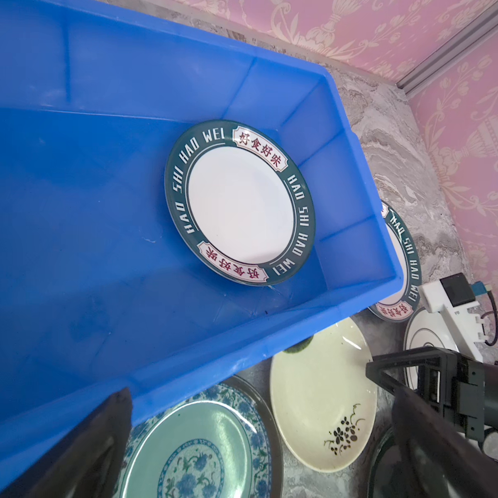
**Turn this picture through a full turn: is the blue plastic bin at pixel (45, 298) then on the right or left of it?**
left

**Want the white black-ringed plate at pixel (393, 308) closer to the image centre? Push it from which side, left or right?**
right

